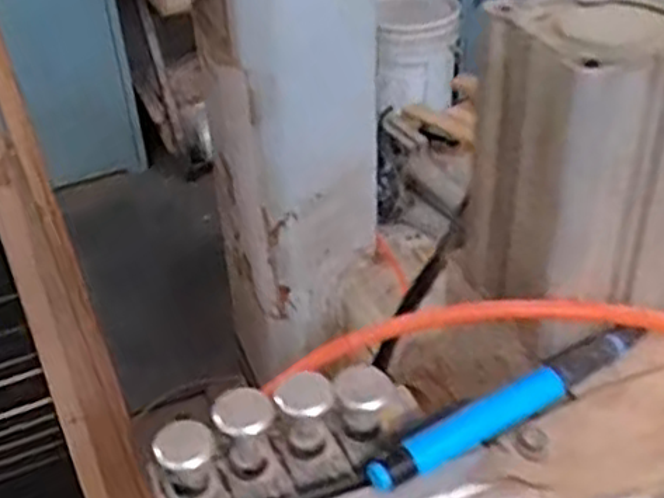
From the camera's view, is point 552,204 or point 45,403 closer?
point 552,204

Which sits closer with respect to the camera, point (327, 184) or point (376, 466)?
point (376, 466)

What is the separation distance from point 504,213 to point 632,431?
0.295ft

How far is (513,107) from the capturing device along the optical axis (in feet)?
1.011

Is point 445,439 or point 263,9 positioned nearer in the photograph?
point 445,439

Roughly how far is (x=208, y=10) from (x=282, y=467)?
26.84 inches

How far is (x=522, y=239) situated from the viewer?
12.95 inches

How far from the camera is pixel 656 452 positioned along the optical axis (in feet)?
1.000

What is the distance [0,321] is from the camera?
637 millimetres

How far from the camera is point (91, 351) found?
66.9 centimetres

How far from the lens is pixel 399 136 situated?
3.468ft

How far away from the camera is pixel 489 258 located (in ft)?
1.180

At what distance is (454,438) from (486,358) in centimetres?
8.9

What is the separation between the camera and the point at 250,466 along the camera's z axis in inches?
11.56

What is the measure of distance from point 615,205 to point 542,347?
63 mm

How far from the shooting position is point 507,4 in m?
0.307

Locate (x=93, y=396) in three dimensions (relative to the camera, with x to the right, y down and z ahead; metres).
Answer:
(-0.192, 0.119, 0.685)

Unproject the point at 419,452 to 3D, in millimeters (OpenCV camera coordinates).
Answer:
(29, 68, 295)

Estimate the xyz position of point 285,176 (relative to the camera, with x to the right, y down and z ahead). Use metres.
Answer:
(-0.048, -0.075, 0.889)

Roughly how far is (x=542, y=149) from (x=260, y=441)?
137 mm

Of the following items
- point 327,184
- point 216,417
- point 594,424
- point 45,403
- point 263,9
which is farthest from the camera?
point 327,184

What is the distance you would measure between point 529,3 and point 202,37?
697 mm

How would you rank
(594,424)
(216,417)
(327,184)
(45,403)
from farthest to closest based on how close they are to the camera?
(327,184) > (45,403) > (594,424) > (216,417)
